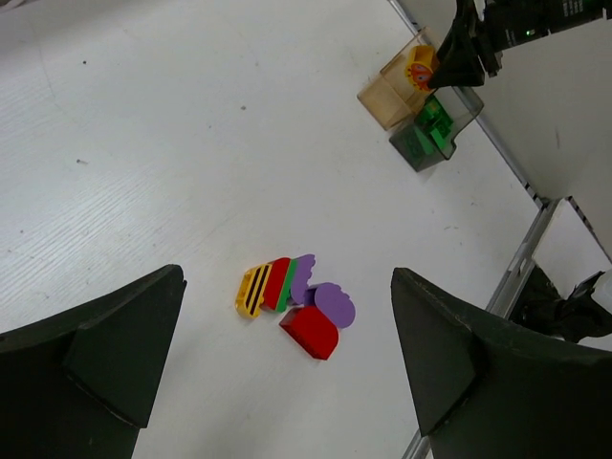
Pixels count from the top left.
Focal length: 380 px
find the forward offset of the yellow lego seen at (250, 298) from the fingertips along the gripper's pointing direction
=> about 0.123 m
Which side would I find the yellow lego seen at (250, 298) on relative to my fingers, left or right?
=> left
